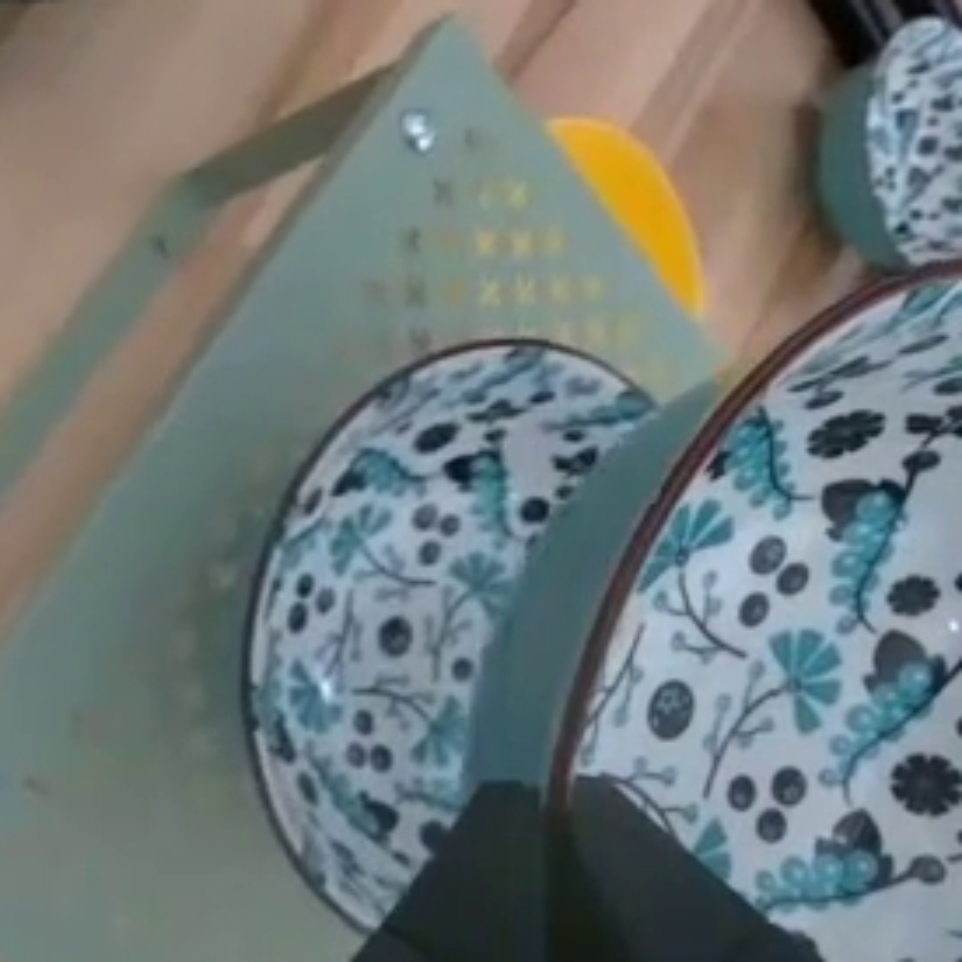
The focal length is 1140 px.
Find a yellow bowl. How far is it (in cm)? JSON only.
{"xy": [641, 180], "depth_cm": 44.4}
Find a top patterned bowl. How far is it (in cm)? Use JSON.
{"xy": [914, 159], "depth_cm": 58.0}
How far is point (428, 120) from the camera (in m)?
0.259
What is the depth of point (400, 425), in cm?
20.3
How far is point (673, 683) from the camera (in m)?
0.157
